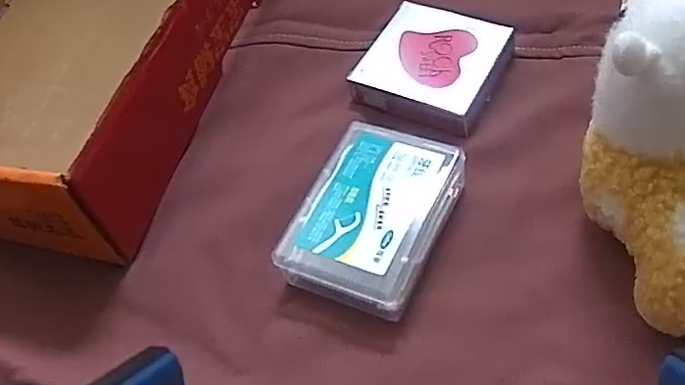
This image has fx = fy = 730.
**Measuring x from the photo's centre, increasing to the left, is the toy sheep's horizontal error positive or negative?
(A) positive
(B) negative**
B

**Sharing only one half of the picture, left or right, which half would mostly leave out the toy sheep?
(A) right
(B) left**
B

